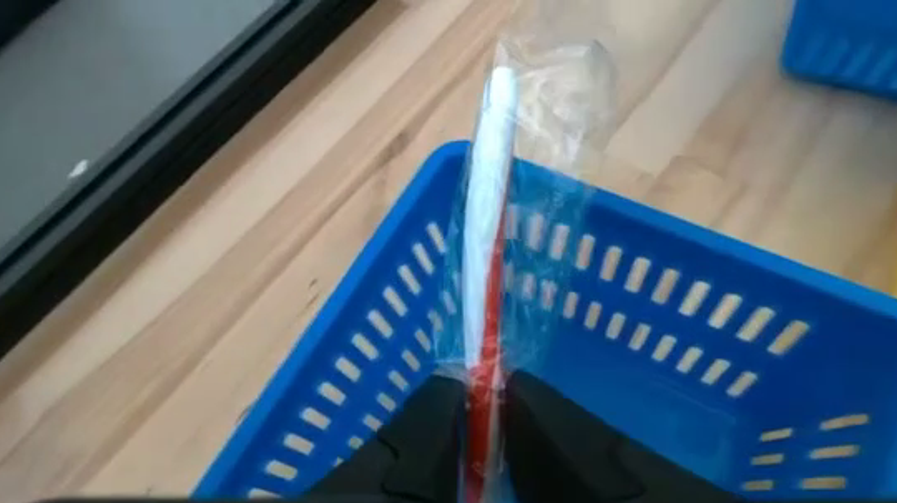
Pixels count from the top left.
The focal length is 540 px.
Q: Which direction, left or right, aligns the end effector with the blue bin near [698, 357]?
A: right
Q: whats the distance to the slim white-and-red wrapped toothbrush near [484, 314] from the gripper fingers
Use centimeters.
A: 1.7 centimetres
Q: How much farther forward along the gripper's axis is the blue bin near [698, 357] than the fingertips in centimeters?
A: 3.1 centimetres
